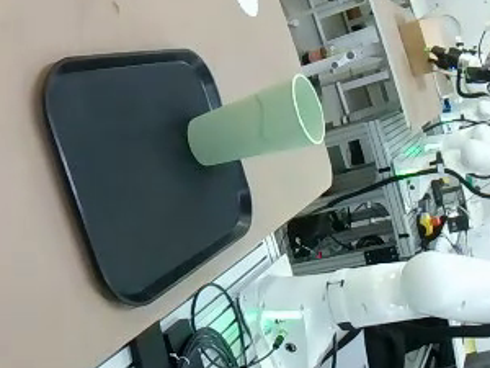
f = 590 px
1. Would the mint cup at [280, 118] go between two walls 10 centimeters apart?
Yep
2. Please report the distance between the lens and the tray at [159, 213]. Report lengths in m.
0.671 meters
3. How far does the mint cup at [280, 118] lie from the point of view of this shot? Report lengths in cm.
67.7 centimeters
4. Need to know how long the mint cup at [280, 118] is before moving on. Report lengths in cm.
17.2 centimeters
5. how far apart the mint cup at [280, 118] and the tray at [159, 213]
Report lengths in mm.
179 millimeters
